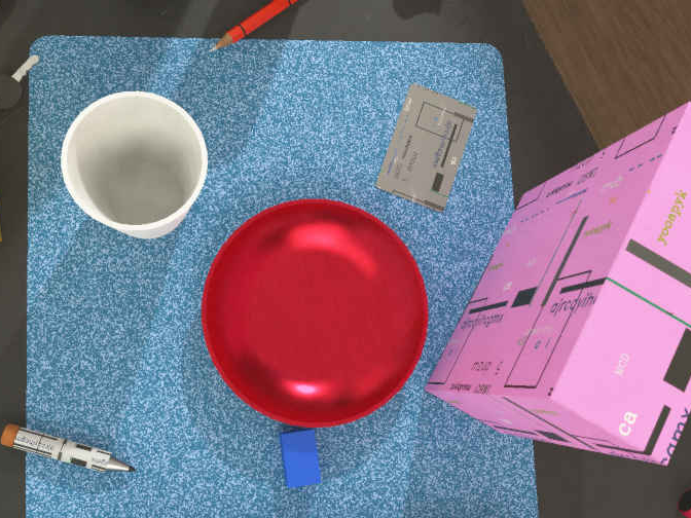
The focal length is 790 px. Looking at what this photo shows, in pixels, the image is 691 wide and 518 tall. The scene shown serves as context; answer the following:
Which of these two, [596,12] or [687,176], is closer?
[687,176]

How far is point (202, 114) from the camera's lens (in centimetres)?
55.9

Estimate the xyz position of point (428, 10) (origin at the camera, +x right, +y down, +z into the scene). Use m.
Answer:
(0.063, -0.188, 0.602)

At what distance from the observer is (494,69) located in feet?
1.985

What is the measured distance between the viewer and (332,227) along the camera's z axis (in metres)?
0.550

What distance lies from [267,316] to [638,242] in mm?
257

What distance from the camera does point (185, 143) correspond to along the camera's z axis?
484 mm

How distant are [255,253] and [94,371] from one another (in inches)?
5.26

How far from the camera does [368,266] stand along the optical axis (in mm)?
557

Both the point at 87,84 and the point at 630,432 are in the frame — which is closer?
the point at 630,432

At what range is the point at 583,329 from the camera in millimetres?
367

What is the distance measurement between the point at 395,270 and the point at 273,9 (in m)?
0.209

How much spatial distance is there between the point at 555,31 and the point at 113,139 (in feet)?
2.708

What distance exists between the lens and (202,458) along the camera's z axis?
0.526 m

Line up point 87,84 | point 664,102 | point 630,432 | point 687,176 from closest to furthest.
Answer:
point 630,432
point 687,176
point 87,84
point 664,102

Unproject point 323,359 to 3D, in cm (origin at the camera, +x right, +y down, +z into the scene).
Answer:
(-1.5, 6.9, 54.6)

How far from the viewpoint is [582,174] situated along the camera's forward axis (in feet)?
1.602
